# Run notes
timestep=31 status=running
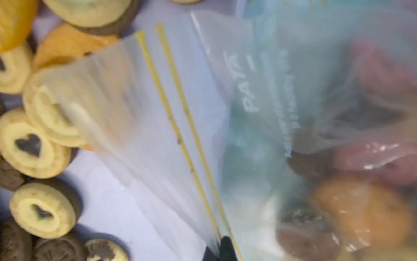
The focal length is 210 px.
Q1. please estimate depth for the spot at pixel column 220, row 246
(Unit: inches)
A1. ~3.3 inches

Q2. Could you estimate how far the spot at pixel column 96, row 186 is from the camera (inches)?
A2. ~4.3 inches

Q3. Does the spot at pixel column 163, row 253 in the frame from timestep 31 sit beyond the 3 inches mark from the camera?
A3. yep

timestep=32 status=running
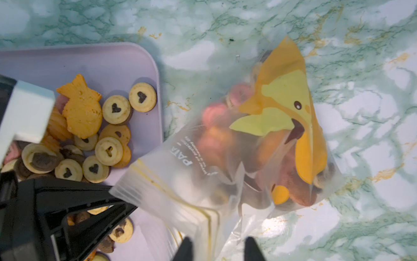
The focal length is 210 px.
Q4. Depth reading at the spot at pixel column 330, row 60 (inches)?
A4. ~8.9 inches

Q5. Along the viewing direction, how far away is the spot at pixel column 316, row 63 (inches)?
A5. ~8.9 inches

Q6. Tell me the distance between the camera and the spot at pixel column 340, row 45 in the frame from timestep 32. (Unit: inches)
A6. ~8.8 inches

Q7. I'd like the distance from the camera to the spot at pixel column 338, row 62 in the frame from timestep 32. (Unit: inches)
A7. ~8.9 inches

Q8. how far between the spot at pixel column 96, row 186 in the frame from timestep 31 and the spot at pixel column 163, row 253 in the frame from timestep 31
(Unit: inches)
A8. ~2.1 inches

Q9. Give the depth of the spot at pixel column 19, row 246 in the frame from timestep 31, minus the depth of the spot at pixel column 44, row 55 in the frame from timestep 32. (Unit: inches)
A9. -5.3 inches

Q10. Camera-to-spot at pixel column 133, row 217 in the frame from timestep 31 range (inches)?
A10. ~4.6 inches

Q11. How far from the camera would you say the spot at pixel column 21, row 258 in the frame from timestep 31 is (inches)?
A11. ~4.2 inches

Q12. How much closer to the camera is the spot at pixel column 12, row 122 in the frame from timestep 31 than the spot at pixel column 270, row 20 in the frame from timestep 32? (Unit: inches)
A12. 5.4 inches

